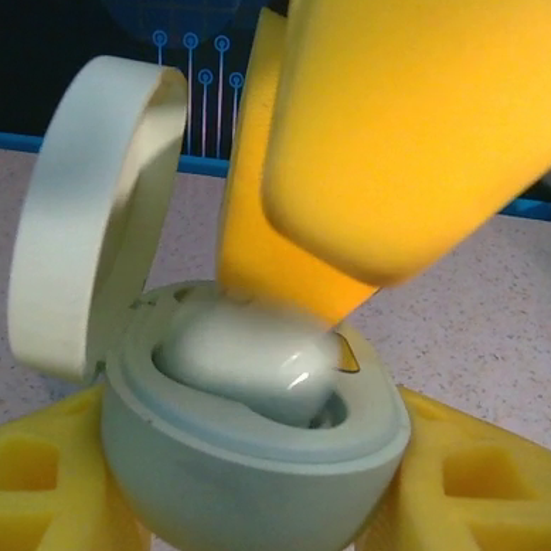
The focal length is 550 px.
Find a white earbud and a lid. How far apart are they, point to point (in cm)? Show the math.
White earbud: pixel (269, 360), depth ≈ 6.5 cm
Lid: pixel (87, 279), depth ≈ 6.4 cm
Gap in the image plane ≈ 2.3 cm
Depth gap = 6.5 − 6.4 = 0.1 cm
Straight-line distance = √(gap in the image plane² + depth gap²) = √(2.3² + 0.1²) = 2.3 cm
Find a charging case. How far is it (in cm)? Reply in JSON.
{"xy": [228, 482], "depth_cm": 5.4}
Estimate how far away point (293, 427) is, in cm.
6.4
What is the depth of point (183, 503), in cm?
5.7
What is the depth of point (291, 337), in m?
0.068
